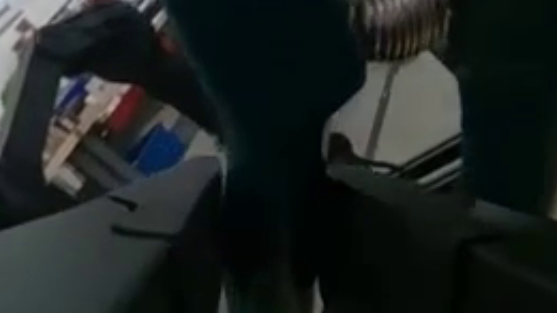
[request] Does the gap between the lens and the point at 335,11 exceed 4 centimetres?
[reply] yes
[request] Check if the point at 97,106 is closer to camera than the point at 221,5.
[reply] no
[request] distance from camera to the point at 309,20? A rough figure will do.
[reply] 9 centimetres
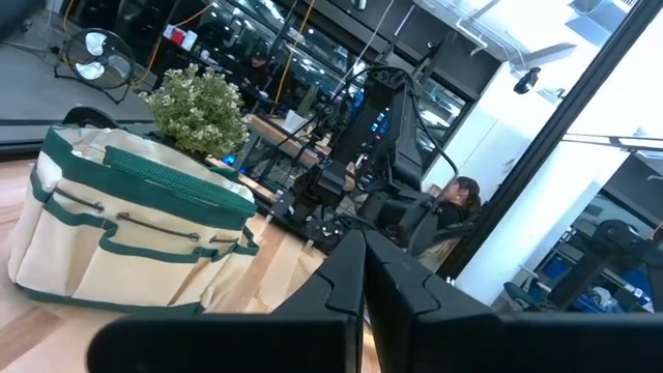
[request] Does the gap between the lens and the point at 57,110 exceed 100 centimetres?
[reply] yes
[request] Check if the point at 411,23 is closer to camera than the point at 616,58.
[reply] no
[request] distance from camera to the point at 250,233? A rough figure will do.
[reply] 41 centimetres
